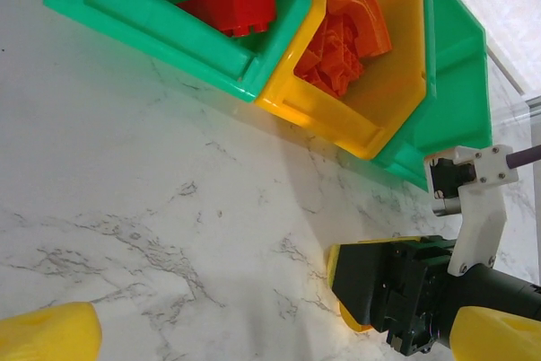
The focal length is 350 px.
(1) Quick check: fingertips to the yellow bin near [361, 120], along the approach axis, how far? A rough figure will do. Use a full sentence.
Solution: Depth-wise, along the approach, the yellow bin near [361, 120] lies in front of the fingers by 8 inches.
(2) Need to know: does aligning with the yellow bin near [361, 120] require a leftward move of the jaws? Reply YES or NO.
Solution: NO
